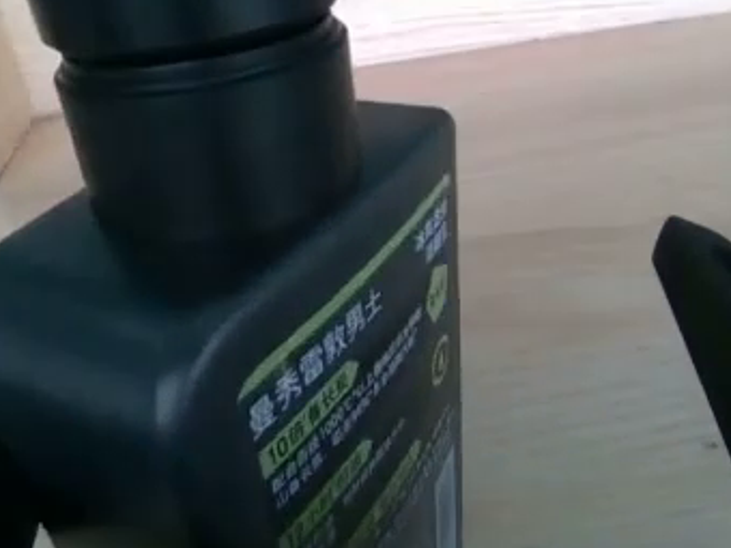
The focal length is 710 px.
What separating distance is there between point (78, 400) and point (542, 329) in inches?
7.68

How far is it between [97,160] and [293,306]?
0.027 metres

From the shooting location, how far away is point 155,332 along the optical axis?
6.6 centimetres

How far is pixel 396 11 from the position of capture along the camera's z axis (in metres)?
0.429

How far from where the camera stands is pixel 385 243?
0.298ft

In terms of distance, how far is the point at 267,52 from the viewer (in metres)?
0.071

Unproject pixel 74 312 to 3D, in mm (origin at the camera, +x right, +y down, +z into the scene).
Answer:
(-29, 4, 69)

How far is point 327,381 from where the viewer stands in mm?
84

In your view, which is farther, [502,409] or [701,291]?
[502,409]

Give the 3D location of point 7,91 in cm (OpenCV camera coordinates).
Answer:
(-20.1, -10.3, 38.8)

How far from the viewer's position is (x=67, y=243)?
0.078 metres

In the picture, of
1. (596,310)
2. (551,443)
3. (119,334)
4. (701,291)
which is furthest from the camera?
(596,310)

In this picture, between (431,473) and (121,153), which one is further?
(431,473)

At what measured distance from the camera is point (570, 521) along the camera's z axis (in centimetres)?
18.0

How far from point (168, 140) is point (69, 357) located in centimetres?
2.4

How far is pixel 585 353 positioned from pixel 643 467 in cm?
4.7

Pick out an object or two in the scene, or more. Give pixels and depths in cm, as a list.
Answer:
- bottle (278, 381): 7.5 cm

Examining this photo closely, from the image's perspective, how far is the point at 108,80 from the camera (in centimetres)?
6.9
